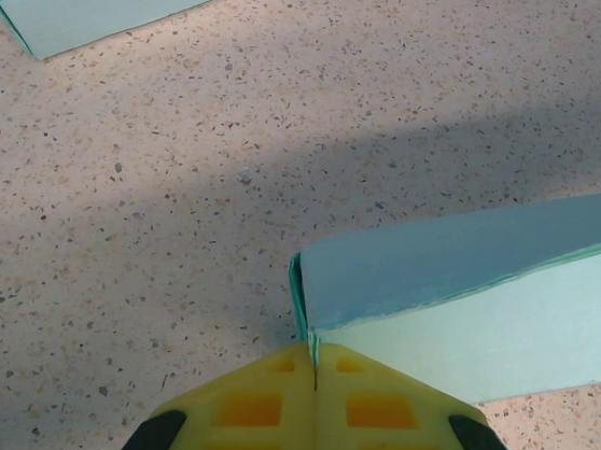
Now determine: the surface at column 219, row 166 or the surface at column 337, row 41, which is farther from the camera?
the surface at column 337, row 41
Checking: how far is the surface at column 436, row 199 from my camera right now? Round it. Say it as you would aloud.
twenty-three centimetres
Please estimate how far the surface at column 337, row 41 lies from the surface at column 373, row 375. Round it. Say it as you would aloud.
twenty-three centimetres
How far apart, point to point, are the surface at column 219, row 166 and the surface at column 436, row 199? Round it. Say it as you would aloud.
twelve centimetres
